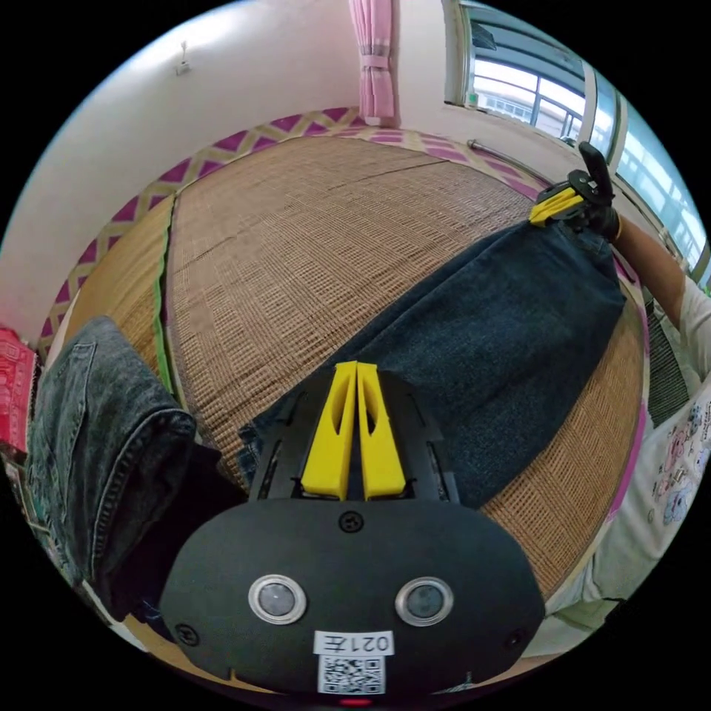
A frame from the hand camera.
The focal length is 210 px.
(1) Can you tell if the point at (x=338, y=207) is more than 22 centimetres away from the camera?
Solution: yes
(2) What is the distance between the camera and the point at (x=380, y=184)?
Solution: Depth: 44.4 centimetres.
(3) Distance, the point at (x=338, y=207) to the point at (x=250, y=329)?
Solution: About 34.0 centimetres apart.
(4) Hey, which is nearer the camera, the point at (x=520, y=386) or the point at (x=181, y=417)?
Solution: The point at (x=181, y=417) is in front.
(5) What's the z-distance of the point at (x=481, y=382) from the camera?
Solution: 20.3 centimetres, roughly.
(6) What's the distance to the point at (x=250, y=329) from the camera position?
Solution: About 26.8 centimetres.
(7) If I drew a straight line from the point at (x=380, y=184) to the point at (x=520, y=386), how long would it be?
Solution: It comes to 57.9 centimetres.
